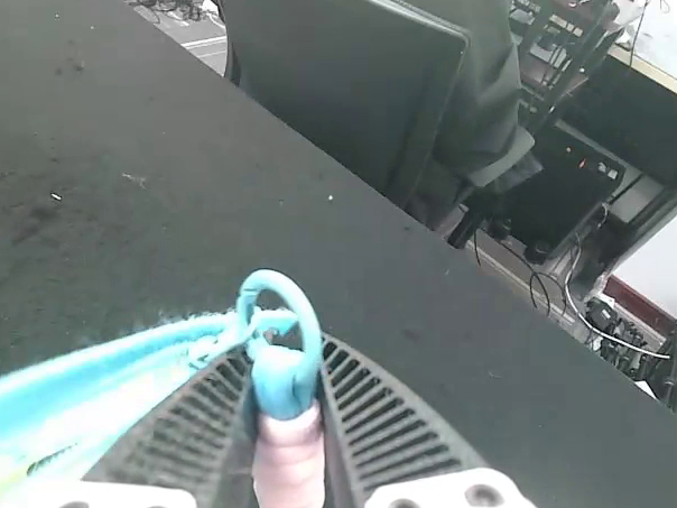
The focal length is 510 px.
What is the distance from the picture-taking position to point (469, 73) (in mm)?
626

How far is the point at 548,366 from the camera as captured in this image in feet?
1.451

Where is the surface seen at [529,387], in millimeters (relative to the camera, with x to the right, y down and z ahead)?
(156, 109, 421)

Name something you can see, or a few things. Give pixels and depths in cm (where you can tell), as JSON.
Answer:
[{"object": "dark chair", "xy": [389, 90], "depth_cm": 63.4}, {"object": "pouch", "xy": [75, 381]}]

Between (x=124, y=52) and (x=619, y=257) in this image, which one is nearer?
(x=124, y=52)

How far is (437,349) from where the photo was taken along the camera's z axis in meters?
0.418

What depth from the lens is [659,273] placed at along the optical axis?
1.404 meters

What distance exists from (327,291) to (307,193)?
0.116 metres

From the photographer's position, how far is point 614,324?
1299 millimetres

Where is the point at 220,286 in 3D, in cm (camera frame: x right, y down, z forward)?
(-9.3, 2.6, 39.7)

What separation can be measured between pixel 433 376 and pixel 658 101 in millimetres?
1205

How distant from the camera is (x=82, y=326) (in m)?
0.344

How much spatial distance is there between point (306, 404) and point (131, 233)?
336 mm

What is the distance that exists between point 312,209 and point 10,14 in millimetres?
403

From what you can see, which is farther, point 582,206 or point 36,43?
point 582,206

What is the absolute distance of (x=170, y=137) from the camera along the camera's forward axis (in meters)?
0.490

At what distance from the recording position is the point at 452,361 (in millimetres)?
415

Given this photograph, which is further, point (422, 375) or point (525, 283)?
point (525, 283)
